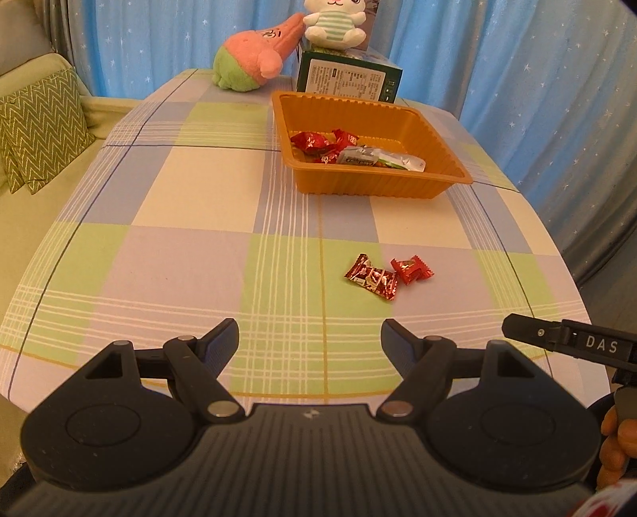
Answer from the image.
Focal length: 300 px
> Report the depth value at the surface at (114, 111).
87.7 cm
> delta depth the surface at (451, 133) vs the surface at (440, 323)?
35.1 cm
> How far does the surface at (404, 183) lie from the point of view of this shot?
37.6 cm
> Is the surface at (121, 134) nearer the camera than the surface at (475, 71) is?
yes
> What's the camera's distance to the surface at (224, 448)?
4.7 cm
